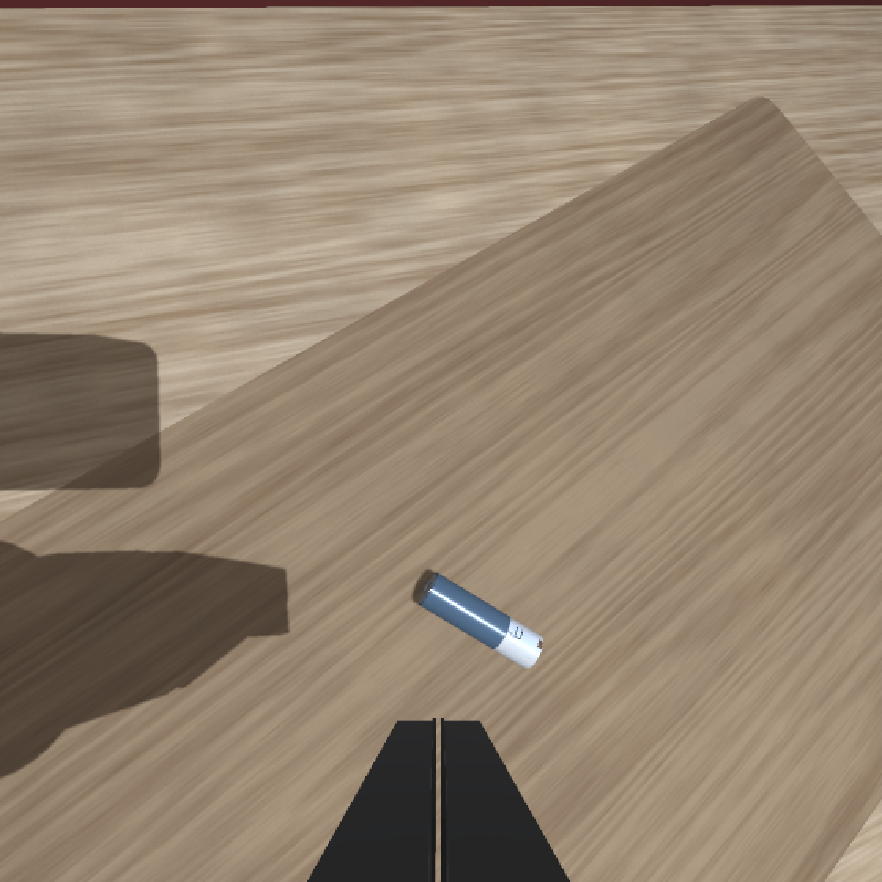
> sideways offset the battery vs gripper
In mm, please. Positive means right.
+16
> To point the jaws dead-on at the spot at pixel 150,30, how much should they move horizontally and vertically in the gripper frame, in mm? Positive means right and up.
-133, +231
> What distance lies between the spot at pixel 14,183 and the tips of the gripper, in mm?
272
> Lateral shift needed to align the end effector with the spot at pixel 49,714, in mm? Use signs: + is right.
-130
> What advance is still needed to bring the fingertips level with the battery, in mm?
125
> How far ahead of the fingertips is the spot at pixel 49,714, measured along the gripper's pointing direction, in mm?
96
